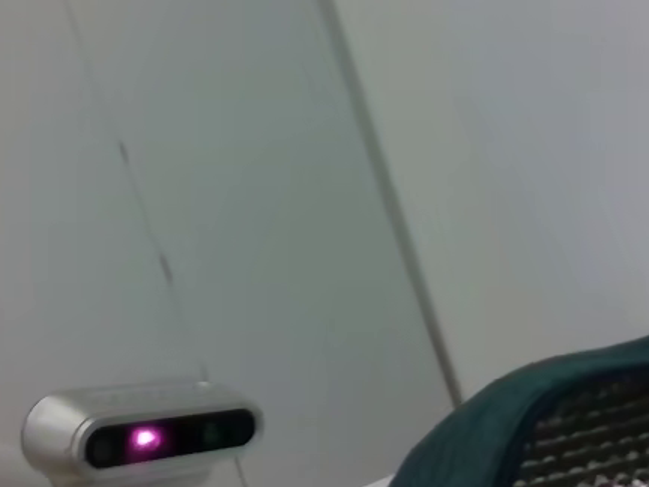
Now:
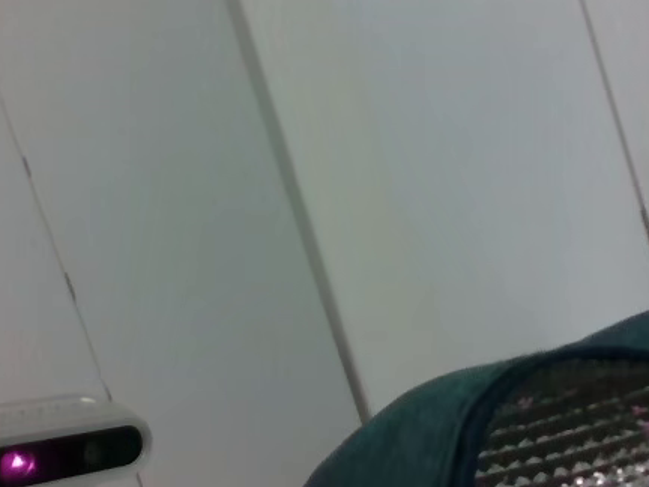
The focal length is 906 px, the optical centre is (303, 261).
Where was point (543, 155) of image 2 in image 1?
[643, 131]
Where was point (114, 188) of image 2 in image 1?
[207, 173]
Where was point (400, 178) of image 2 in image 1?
[493, 157]
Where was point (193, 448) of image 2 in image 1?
[286, 426]
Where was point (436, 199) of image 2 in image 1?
[530, 177]
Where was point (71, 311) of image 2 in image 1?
[167, 293]
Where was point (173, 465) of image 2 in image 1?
[267, 442]
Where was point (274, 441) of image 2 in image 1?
[365, 420]
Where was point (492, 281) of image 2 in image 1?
[589, 260]
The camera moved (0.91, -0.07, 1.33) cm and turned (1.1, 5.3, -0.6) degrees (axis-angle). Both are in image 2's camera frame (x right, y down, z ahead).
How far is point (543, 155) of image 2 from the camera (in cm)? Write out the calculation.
Match in image 1: (643, 131)
Lens distortion: small
With the camera's turn undone = (643, 131) rotated by (-1.1, -5.3, 0.6) degrees = (551, 155)
Disparity in x = 551 - 543 = 8 px, too small to triangulate
Estimated depth ≈ 71.1 cm
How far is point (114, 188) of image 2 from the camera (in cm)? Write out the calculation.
Match in image 1: (207, 173)
Lens distortion: small
With the camera's turn undone = (207, 173) rotated by (-1.1, -5.3, 0.6) degrees = (122, 188)
Disparity in x = 122 - 114 = 8 px, too small to triangulate
Estimated depth ≈ 137.9 cm
